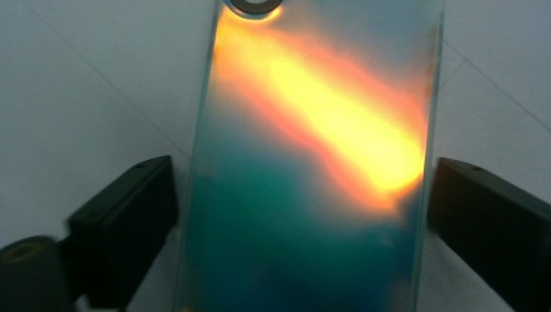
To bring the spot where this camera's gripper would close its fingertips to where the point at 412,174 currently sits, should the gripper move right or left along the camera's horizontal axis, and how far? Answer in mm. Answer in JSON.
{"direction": "right", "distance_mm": 38}

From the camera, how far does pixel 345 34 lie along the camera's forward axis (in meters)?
0.101

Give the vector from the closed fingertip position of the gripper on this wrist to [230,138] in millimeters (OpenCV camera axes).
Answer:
(-24, -13, -14)

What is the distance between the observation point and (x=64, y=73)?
0.336 feet

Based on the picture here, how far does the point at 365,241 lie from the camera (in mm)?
85

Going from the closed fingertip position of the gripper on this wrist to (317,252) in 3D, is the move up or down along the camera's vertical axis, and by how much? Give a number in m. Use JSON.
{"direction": "down", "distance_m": 0.023}

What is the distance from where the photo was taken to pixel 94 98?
0.334 ft

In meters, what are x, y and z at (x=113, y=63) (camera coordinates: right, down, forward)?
(-0.059, -0.034, 0.102)

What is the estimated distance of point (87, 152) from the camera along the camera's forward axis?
0.330ft

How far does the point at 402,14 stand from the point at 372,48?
0.056 feet

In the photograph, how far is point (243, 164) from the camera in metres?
0.088

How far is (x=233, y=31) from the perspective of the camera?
101mm

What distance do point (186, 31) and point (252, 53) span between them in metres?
0.026

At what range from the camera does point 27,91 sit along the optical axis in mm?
102

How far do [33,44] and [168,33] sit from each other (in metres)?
0.050

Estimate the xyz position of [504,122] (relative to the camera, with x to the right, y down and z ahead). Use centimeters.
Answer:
(8.1, -1.2, 9.8)

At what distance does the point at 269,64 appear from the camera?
99mm

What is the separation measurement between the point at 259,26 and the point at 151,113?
1.95 inches

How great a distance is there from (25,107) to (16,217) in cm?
4.0

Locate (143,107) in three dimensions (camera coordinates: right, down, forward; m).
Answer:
(-0.047, -0.017, 0.101)

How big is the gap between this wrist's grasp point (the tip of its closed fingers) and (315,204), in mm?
28

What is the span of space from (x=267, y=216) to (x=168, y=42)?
7.2 centimetres
